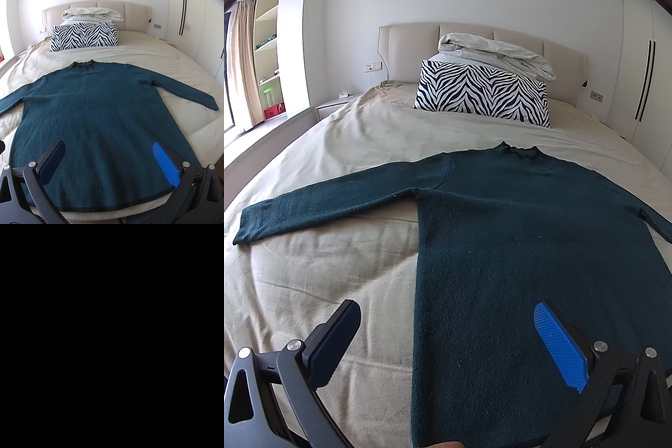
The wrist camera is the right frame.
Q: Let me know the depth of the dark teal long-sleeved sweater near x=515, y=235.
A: 0.30 m
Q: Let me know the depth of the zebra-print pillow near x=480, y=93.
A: 0.76 m
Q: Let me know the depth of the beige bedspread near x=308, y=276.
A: 0.22 m
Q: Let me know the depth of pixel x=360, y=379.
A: 0.15 m
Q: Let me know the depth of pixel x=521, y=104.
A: 0.76 m
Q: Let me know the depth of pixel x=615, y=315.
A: 0.20 m
